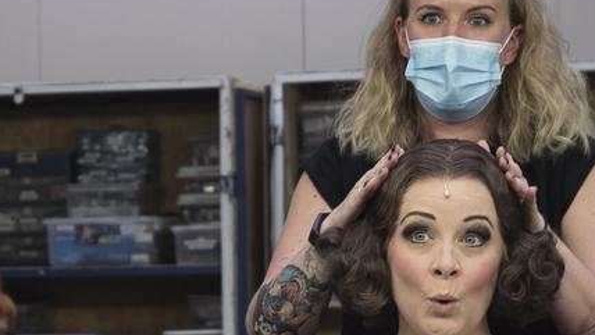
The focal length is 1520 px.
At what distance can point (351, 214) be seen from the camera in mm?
1686

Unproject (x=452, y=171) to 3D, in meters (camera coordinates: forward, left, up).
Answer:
(1.65, -0.17, 0.00)

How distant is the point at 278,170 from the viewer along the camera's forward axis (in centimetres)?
488

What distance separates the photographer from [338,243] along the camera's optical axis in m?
1.69

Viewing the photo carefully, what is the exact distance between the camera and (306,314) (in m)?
1.78

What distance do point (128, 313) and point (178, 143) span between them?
640 mm

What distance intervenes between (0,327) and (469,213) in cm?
298

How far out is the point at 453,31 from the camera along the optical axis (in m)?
1.90

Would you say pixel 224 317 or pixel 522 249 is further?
pixel 224 317

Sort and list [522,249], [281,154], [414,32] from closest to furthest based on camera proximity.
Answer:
[522,249] → [414,32] → [281,154]

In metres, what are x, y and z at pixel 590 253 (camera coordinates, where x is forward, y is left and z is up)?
(1.85, -0.35, -0.10)

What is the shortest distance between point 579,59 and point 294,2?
3.42 feet

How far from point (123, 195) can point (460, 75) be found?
136 inches

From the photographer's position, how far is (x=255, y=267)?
16.6 ft

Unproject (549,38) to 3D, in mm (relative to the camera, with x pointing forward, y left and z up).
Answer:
(2007, -330, 169)

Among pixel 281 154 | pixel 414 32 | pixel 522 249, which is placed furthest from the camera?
pixel 281 154

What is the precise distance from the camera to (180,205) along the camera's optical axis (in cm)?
517

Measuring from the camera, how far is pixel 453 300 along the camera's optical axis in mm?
1606

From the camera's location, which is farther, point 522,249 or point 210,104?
point 210,104

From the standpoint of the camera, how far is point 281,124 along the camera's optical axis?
4.87m

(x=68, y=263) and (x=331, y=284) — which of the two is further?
(x=68, y=263)

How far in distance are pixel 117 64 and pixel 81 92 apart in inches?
25.1

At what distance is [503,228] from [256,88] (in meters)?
3.54
